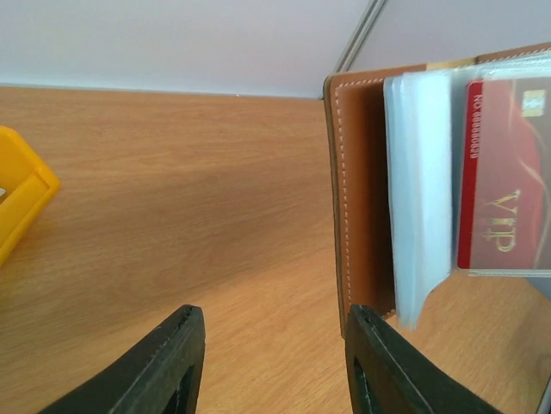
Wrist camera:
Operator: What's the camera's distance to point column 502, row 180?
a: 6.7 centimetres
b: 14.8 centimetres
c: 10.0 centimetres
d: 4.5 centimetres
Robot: b
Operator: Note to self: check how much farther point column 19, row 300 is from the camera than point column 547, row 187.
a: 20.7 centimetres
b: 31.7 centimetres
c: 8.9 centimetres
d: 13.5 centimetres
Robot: d
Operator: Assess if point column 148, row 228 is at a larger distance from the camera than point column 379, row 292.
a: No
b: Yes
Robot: b
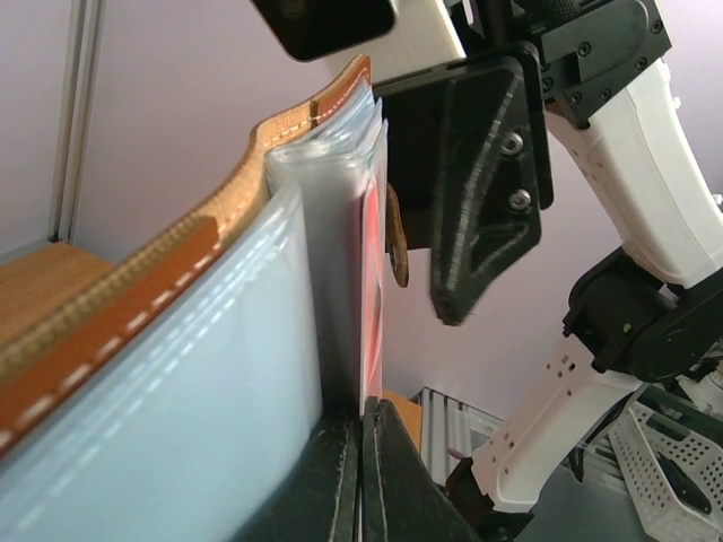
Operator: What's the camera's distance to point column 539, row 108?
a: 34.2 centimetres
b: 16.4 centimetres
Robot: b
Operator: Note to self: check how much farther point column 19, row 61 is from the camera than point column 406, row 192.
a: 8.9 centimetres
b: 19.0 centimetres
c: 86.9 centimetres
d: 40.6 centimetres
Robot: d
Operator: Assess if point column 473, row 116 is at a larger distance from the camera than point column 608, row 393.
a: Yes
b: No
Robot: b
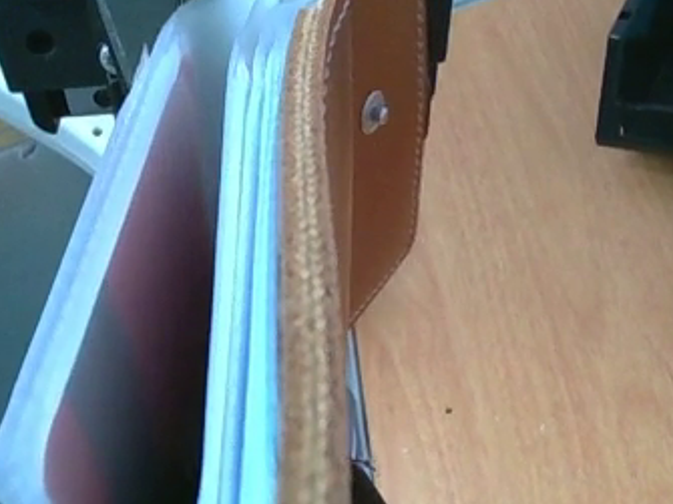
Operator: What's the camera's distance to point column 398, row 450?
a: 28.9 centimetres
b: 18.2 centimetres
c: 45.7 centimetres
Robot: c
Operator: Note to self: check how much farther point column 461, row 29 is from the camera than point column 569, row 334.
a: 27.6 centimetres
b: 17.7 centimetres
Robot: b
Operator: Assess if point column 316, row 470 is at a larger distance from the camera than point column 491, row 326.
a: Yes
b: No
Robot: b
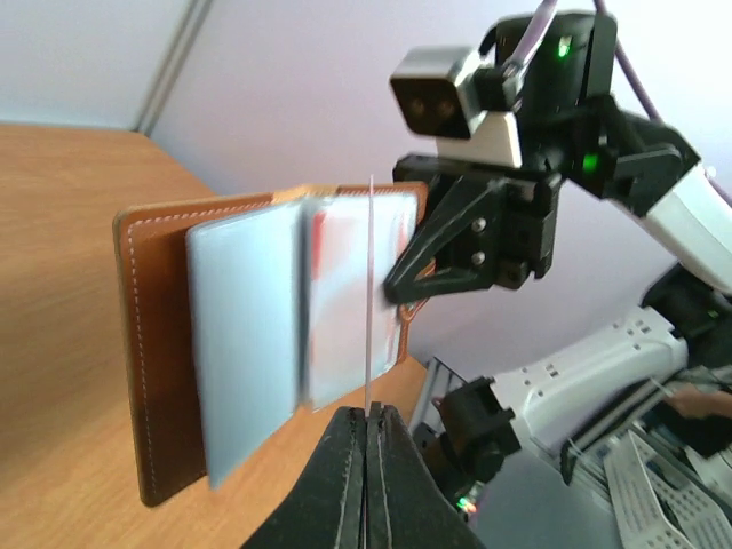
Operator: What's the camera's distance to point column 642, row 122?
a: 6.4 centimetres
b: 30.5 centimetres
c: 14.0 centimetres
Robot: b
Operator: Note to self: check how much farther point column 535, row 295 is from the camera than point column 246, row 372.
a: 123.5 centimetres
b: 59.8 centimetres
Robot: b
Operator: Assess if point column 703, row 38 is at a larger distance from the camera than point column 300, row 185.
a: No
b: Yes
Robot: a
